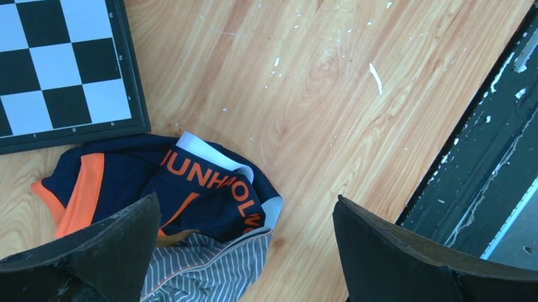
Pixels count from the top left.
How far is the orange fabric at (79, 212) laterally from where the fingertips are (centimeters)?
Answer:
Left 16.2 centimeters
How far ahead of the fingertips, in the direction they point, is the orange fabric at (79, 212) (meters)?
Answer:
0.064 meters
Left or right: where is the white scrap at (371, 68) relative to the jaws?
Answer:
Right
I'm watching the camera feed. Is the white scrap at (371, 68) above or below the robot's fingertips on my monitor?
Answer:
Above
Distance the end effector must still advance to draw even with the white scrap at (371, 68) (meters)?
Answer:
0.194 meters
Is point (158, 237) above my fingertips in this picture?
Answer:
No
